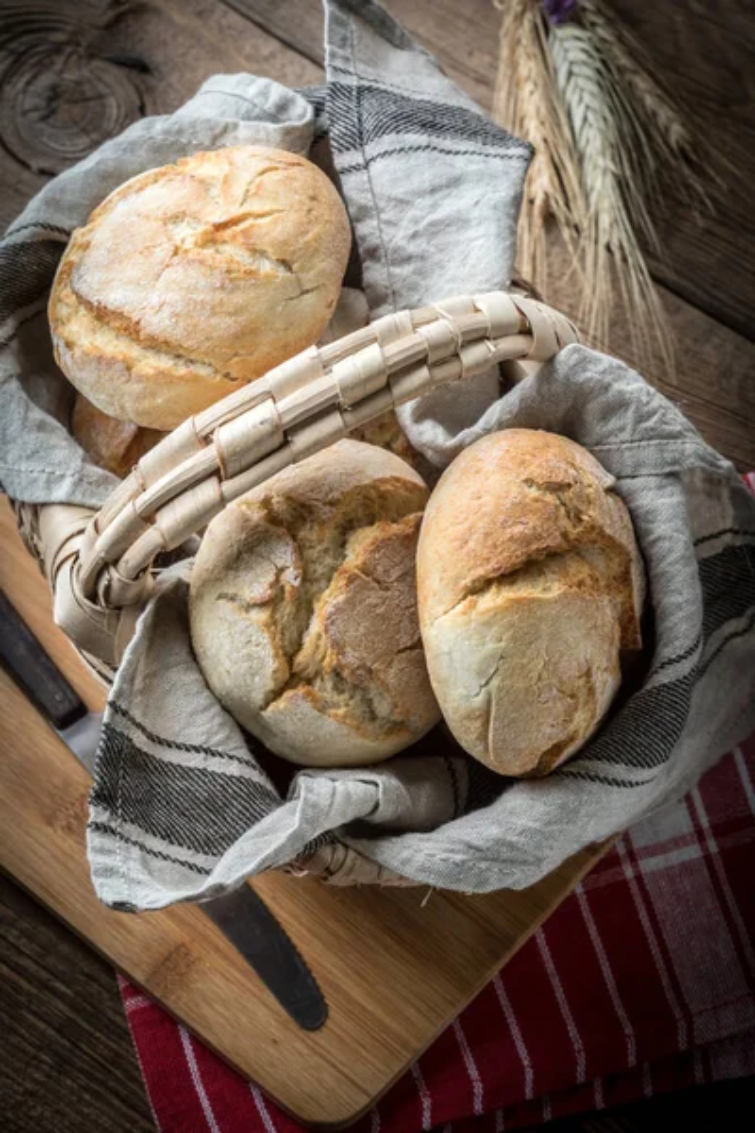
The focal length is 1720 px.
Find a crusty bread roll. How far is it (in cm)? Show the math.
Pixel: (527, 599)
Edges: (523, 773), (527, 429)
Size in the image = sqrt((527 - 523)^2 + (773 - 429)^2) = 344 px
True size: about 12.1 cm
Distance from the camera = focal length * true size / size in the image = 1720 * 12.1 / 344 = 60.5 cm
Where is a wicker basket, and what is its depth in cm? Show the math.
Pixel: (255, 456)
Edges: (63, 625), (499, 291)
Size in the image = sqrt((499 - 63)^2 + (625 - 291)^2) = 549 px
True size: about 18.7 cm
Distance from the camera = focal length * true size / size in the image = 1720 * 18.7 / 549 = 58.6 cm
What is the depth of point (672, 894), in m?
0.77
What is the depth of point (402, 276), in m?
0.71
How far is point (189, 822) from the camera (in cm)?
62.6
